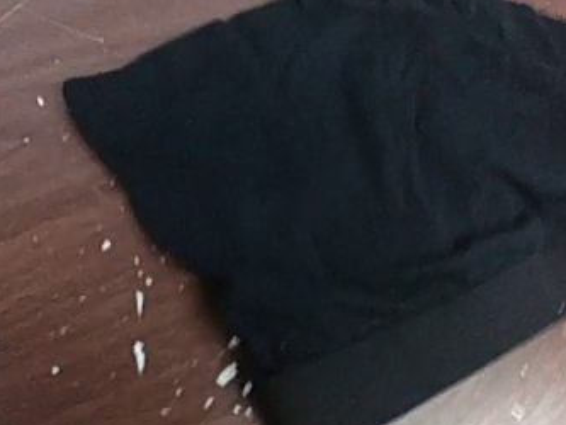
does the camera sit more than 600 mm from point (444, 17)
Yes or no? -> no
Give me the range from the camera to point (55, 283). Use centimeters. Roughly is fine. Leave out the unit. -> 23
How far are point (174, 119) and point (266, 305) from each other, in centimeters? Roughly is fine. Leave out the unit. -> 10
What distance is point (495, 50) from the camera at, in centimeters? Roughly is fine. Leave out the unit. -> 33
